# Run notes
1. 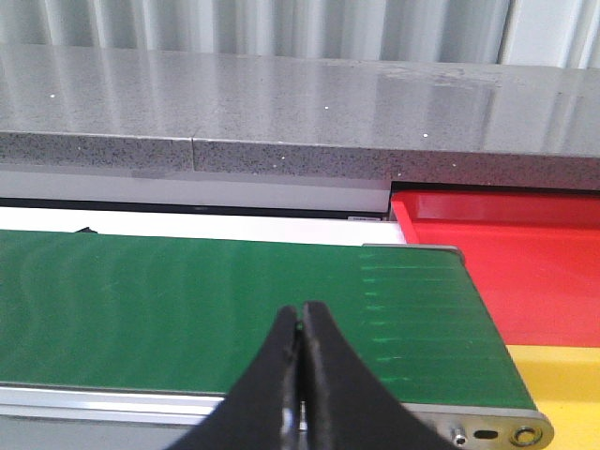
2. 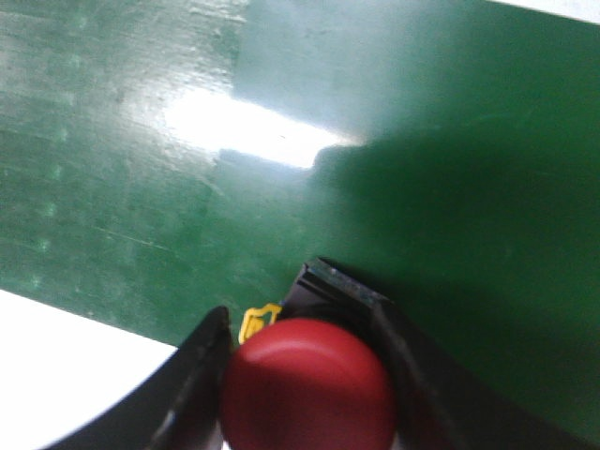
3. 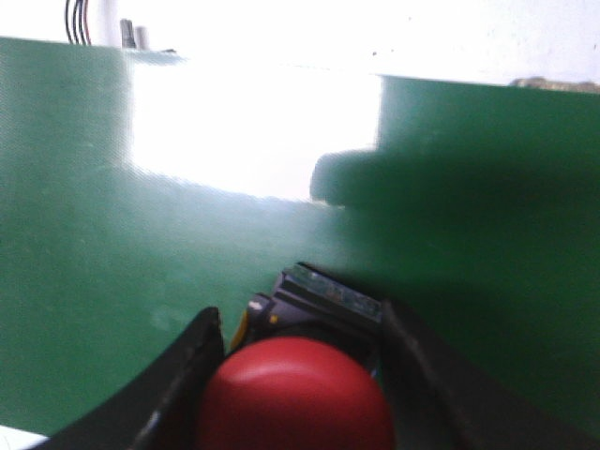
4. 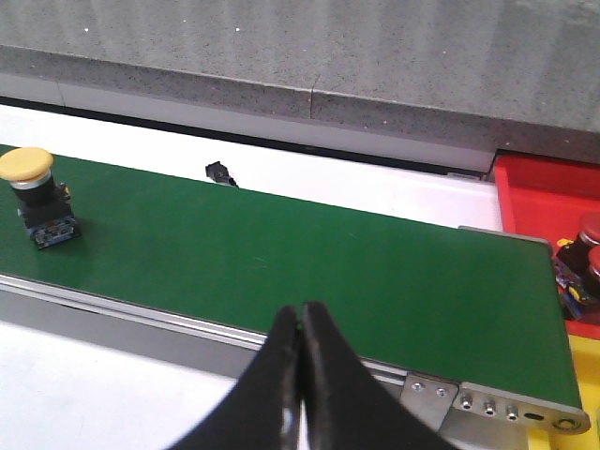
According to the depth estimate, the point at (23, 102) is sixty-seven centimetres from the camera.
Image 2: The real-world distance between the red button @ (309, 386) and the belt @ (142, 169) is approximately twelve centimetres.
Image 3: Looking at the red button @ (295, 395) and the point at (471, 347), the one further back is the point at (471, 347).
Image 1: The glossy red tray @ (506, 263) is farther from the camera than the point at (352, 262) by thirteen centimetres.
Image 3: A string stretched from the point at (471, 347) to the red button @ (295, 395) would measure nine centimetres.
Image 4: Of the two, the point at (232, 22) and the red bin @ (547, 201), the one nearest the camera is the red bin @ (547, 201).
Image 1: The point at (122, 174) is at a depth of fifty-three centimetres.
